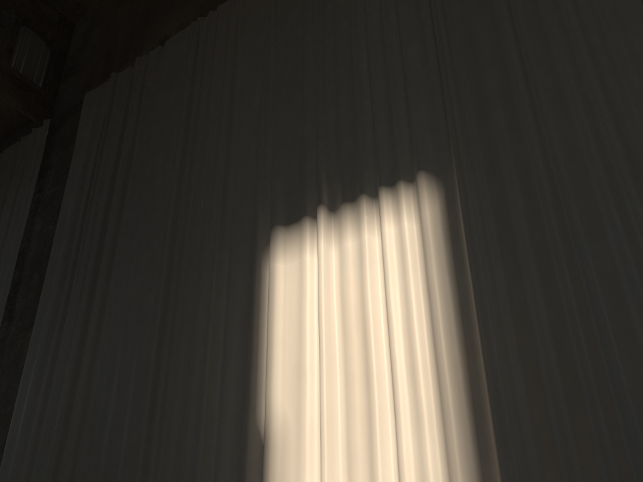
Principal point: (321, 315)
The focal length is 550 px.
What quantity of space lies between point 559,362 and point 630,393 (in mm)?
458

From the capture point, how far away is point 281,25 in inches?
271

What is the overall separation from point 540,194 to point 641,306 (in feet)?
3.74

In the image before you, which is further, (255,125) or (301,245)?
(255,125)

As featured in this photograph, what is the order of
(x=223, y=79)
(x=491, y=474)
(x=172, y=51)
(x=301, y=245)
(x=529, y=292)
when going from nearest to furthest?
1. (x=491, y=474)
2. (x=529, y=292)
3. (x=301, y=245)
4. (x=223, y=79)
5. (x=172, y=51)

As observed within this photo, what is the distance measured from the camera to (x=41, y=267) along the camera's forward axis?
8462 mm

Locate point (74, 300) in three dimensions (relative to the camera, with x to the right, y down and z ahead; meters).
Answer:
(-3.26, -0.19, 7.28)

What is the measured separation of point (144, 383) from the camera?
5.95m

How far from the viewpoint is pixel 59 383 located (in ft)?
22.3

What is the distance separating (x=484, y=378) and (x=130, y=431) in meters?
3.74

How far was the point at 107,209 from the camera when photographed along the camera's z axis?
25.1 feet

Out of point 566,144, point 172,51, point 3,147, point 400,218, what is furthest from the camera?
point 3,147

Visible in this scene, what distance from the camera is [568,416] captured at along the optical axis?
354cm

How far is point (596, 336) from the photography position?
357 cm

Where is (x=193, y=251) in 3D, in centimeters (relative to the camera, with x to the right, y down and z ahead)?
(-145, -72, 627)

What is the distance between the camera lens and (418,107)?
5163 mm

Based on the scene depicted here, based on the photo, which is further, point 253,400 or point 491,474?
point 253,400

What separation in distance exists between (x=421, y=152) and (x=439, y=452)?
264cm

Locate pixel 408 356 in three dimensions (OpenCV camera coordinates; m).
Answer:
(0.68, 0.32, 4.32)

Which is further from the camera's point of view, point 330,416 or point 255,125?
point 255,125

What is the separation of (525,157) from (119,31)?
28.4ft

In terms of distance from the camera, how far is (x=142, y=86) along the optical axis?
835 cm

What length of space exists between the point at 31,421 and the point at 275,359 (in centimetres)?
383
